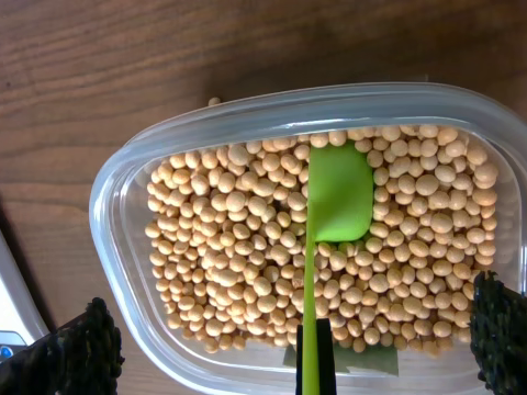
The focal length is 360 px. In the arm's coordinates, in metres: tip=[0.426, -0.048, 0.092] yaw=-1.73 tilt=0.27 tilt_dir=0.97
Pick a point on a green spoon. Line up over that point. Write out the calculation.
Green spoon: at (342, 185)
Where the gripper would land: (312, 245)
Offset right in the picture ≈ 0.011 m
Offset up in the picture ≈ 0.026 m
Picture right, in the arm's axes = (cos(yaw), sin(yaw)) = (cos(-1.73), sin(-1.73)) = (-0.159, -0.987)
Picture up, in the arm's axes = (-sin(yaw), cos(yaw)) = (0.987, -0.159)
Move = offset right * picture right + offset up * picture up = 0.011 * (-0.159, -0.987) + 0.026 * (0.987, -0.159) = (0.024, -0.015) m
Target = tip + move = (0.426, -0.048) + (0.024, -0.015) = (0.450, -0.063) m
Distance to move = sqrt(0.024^2 + (-0.015)^2) = 0.028 m
Lined up already (within 0.02 m)? 0.028 >= 0.02, so no
